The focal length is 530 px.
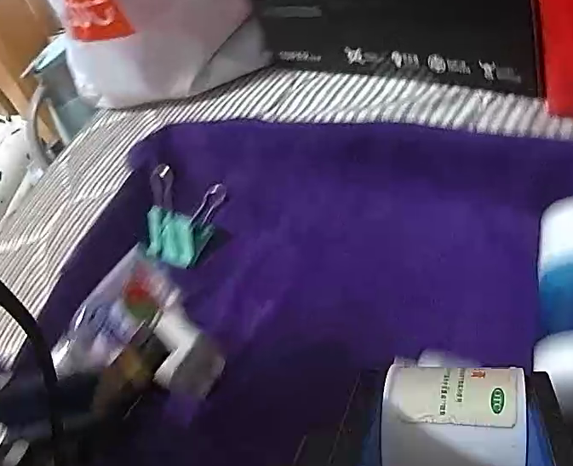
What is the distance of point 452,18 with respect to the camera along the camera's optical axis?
270mm

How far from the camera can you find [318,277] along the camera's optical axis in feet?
0.83

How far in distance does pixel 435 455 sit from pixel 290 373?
12.6 cm

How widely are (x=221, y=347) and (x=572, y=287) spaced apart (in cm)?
16.4

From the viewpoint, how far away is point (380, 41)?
1.046ft

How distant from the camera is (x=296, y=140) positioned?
286mm

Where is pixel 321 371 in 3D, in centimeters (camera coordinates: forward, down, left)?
(22.1, 5.9, -1.4)

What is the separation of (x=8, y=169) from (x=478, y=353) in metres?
1.09

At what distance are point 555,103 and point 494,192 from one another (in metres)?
0.08

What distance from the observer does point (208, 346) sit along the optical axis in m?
0.23

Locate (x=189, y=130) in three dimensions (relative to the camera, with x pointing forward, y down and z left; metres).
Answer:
(0.334, -0.065, 0.065)

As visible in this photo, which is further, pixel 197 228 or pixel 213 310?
pixel 197 228

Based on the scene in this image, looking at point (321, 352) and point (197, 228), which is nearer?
point (321, 352)

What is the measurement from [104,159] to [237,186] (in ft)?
0.62

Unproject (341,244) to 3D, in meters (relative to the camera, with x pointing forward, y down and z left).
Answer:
(0.259, 0.006, -0.028)

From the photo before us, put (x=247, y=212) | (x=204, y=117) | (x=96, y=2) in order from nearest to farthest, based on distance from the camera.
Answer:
(x=247, y=212), (x=96, y=2), (x=204, y=117)

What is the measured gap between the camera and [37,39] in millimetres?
822

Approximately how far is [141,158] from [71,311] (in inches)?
4.23

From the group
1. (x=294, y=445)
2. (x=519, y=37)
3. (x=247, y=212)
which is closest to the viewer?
(x=294, y=445)

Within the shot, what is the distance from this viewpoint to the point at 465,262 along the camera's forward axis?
0.22 metres

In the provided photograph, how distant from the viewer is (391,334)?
0.22 m

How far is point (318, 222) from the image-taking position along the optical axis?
27.6 centimetres

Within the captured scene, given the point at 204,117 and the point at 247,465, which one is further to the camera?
the point at 204,117
